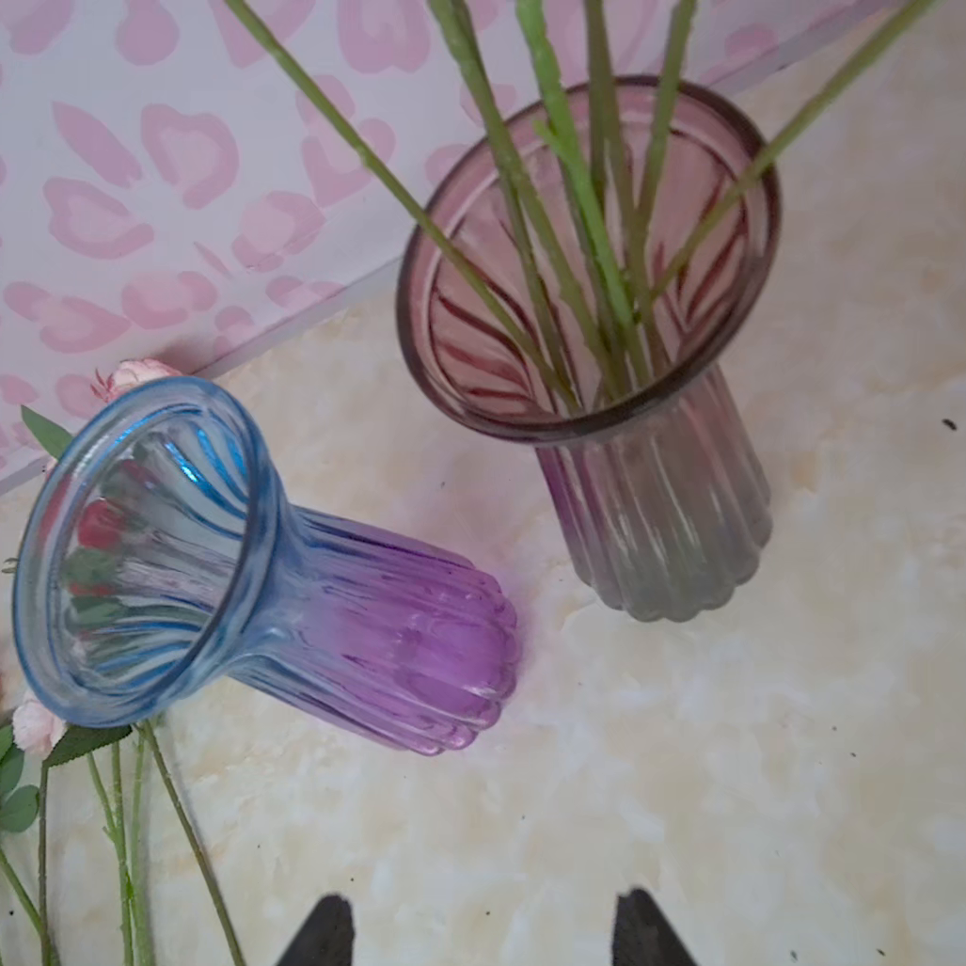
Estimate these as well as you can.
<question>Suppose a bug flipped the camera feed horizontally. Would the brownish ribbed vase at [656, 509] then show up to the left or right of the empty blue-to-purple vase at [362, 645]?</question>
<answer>Left.</answer>
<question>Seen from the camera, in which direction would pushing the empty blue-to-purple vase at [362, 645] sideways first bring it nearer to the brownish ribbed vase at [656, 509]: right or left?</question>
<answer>Right.</answer>
